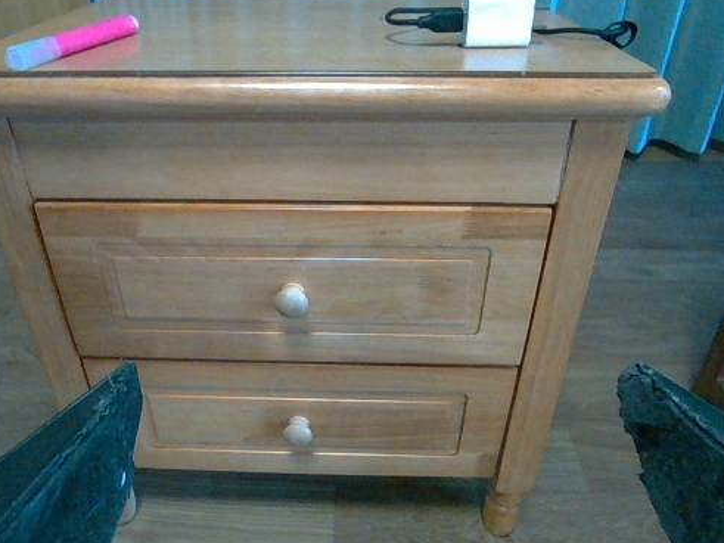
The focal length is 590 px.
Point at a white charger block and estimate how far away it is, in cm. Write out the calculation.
Position in the image: (497, 16)
Edges: (465, 16), (533, 16)
Span in the image = 533 − 465 = 68 px
Physical span ≈ 4.8 cm
Depth = focal length × physical span ÷ span in the image = 590 × 4.8 ÷ 68 = 41.6 cm
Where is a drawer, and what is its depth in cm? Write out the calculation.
Position in the image: (180, 282)
Edges: (57, 280), (536, 286)
Span in the image = √((536 − 57)² + (286 − 280)²) = 479 px
Physical span ≈ 37.1 cm
Depth = focal length × physical span ÷ span in the image = 590 × 37.1 ÷ 479 = 45.7 cm
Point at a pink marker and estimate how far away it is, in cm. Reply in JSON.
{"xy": [33, 53], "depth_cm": 37.8}
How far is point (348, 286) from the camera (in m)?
0.45
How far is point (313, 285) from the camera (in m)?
0.45
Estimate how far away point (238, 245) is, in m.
0.43
